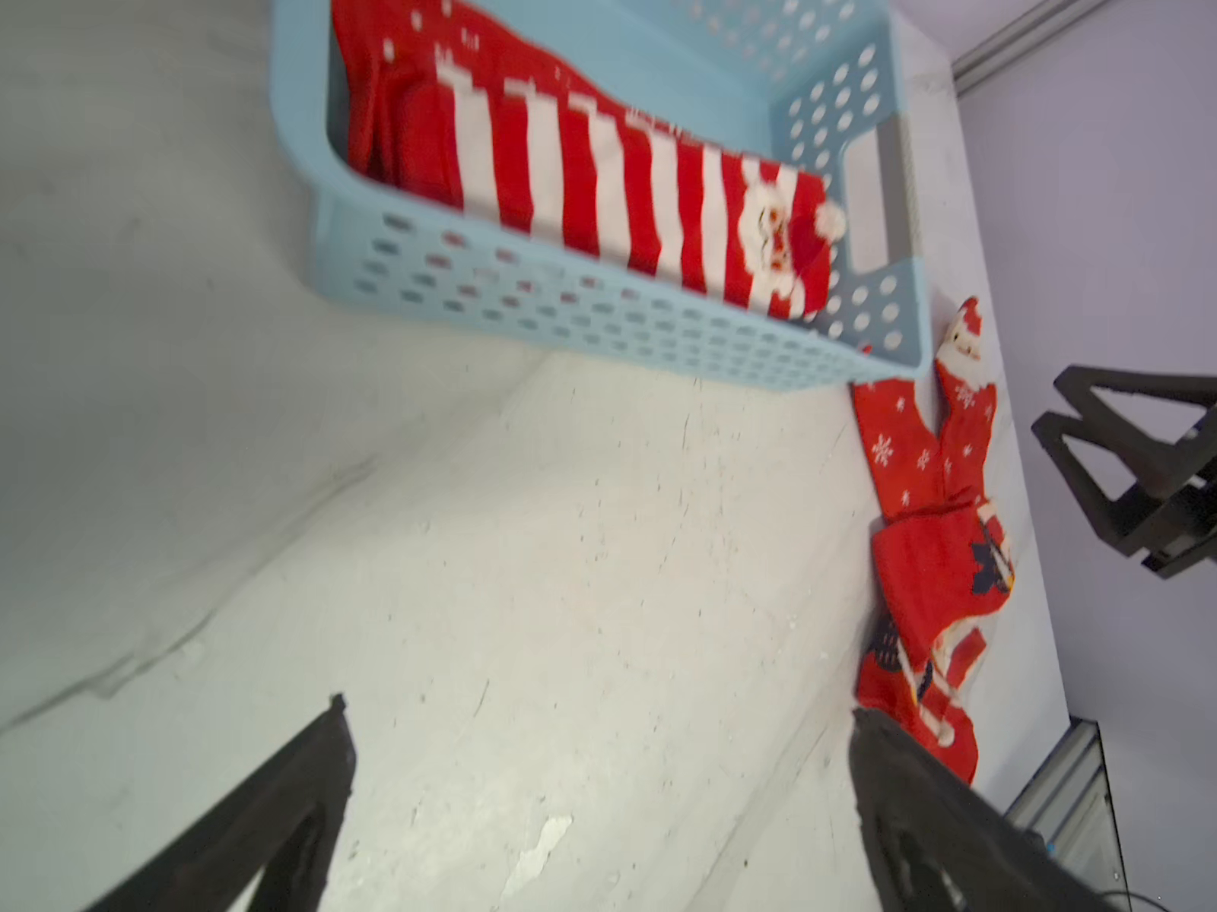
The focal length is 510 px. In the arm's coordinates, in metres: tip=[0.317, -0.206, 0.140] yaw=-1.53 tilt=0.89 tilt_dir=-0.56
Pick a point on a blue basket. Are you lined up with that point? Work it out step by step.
Blue basket: pixel (775, 77)
Spot straight below the gripper: (430, 658)
Offset right in the picture ~ 0.184 m
Offset up in the picture ~ 0.319 m
Picture right, in the arm's axes = (cos(yaw), sin(yaw)) = (cos(-1.53), sin(-1.53)) = (0.041, -0.999)
Picture up, in the arm's axes = (-sin(yaw), cos(yaw)) = (0.999, 0.041)
Move = offset right * picture right + offset up * picture up = 0.184 * (0.041, -0.999) + 0.319 * (0.999, 0.041) = (0.326, -0.171) m
Goal = tip + move = (0.317, -0.206) + (0.326, -0.171) = (0.643, -0.377) m
Length of the move = sqrt(0.326**2 + (-0.171)**2) = 0.368 m
Lined up (within 0.02 m)? 0.368 >= 0.02, so no
